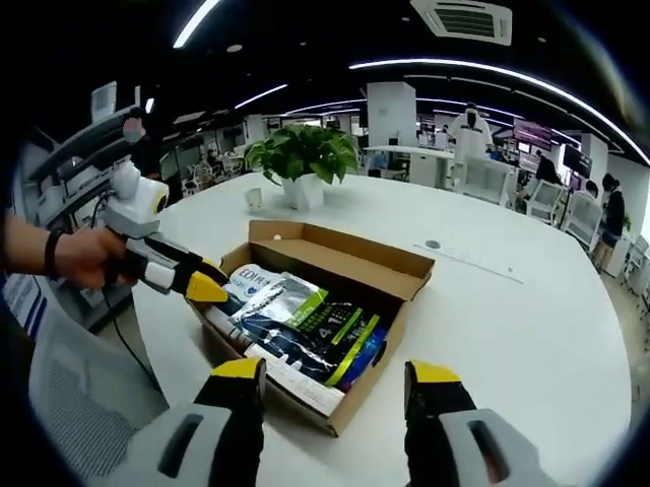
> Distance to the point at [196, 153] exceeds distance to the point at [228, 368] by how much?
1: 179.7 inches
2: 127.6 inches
1: 179.7 inches
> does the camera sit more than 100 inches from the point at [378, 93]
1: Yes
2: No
1: Yes
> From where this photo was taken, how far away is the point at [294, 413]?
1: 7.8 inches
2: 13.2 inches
1: 7.8 inches
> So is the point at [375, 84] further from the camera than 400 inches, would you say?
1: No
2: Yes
1: No
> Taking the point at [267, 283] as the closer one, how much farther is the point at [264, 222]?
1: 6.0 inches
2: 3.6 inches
2: 3.6 inches
